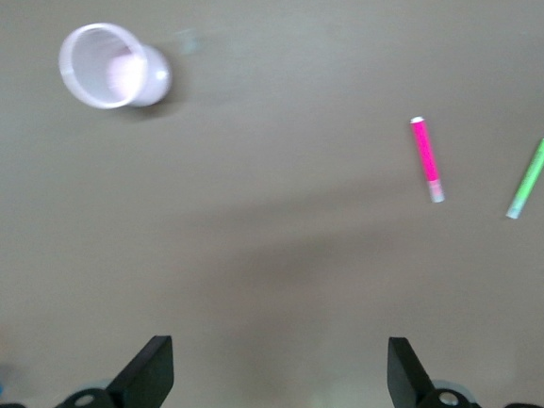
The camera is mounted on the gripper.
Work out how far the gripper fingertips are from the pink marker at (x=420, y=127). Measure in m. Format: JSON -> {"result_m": 0.438}
